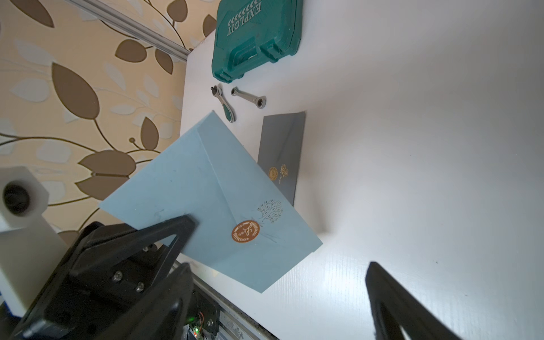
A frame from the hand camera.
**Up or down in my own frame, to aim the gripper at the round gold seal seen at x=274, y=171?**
Move the gripper down.

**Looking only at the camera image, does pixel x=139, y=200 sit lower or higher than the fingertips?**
Pixel x=139, y=200 is higher in the camera image.

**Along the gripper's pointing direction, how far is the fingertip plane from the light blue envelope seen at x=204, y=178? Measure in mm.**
80mm in the pointing direction.

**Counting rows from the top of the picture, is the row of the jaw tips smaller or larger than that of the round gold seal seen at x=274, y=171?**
The row number is larger for the jaw tips.

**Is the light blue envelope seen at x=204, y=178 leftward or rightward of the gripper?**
Pretty sure it's left.

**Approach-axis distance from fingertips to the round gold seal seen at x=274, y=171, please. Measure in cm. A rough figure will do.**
It's 26cm.

